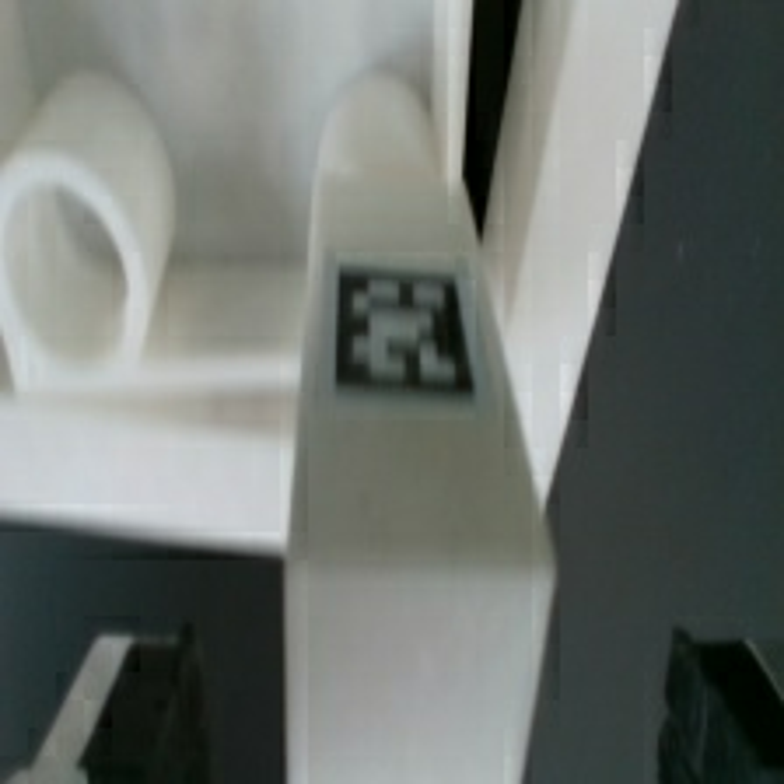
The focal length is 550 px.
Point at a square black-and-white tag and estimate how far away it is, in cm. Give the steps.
Position in the image: (404, 330)
Opposite edges: (338, 327), (464, 334)
Span in pixels = √((464 - 338)² + (334 - 327)²) = 126 px
Physical span ≈ 1.9 cm
Depth = focal length × physical span / span in pixels = 550 × 1.9 / 126 = 8.3 cm
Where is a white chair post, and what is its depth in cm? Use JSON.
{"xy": [414, 491], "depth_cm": 6.8}
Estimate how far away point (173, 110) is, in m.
0.135
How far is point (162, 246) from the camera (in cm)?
13.1
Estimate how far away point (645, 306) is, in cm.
17.0
